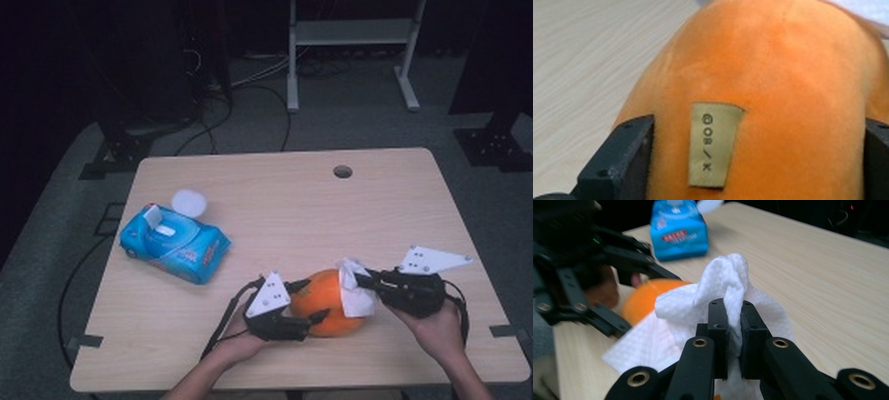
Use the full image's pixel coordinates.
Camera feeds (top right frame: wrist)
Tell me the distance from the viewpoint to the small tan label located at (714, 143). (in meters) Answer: 0.076 m.
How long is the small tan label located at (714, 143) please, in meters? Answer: 0.018 m.
